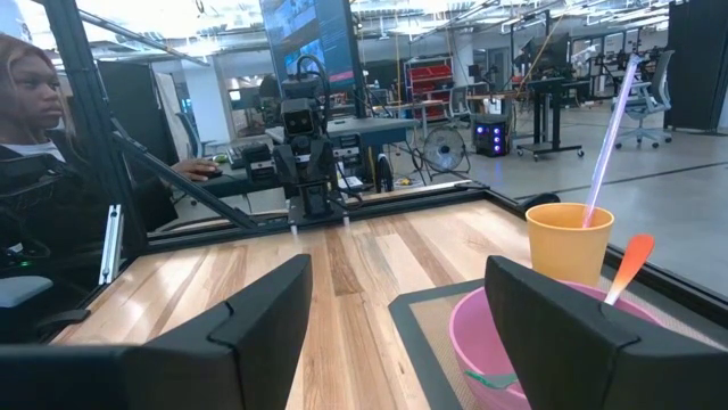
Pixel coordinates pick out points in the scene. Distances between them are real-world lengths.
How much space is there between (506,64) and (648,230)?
10.585ft

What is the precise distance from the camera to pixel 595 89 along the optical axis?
519.2 centimetres

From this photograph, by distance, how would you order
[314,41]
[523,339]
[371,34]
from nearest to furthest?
[523,339]
[314,41]
[371,34]

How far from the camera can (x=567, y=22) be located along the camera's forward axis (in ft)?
15.454

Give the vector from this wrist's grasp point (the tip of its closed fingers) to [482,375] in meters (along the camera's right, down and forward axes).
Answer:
(0.070, 0.095, 0.141)

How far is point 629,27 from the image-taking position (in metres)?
4.730

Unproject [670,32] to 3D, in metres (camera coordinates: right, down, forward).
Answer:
(3.680, -2.102, 4.432)

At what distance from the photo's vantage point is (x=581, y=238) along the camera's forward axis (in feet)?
1.175

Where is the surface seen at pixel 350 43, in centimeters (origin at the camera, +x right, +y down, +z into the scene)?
(-3.6, -42.8, 97.0)

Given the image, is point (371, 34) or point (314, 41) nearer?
point (314, 41)

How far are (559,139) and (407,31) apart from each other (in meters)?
2.369

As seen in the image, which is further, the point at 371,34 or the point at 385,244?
the point at 371,34

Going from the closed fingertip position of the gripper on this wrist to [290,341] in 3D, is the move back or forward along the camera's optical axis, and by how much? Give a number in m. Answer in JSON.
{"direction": "back", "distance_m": 0.023}

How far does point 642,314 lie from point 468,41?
5.416m

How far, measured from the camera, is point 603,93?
5137 mm

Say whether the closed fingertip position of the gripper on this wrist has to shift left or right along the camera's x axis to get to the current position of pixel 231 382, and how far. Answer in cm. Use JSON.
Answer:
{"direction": "left", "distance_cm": 3.1}

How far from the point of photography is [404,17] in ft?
15.621

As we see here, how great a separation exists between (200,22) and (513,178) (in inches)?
155.70

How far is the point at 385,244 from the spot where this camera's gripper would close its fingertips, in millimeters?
537

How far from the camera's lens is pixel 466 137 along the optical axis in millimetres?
5253

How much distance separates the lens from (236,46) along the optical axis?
4429mm

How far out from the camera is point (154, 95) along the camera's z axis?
135.76 inches

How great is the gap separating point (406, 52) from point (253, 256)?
190.53 inches

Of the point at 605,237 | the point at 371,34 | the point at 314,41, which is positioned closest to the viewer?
the point at 605,237

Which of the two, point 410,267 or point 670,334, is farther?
point 410,267

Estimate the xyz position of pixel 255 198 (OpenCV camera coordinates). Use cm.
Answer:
(-31.7, -2.5, 107.5)

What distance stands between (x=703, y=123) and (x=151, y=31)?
21.535 ft
